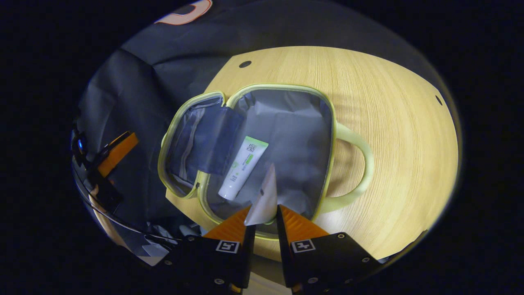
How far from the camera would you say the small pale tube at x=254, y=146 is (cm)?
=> 28.2 cm
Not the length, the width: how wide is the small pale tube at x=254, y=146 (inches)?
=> 1.8 in
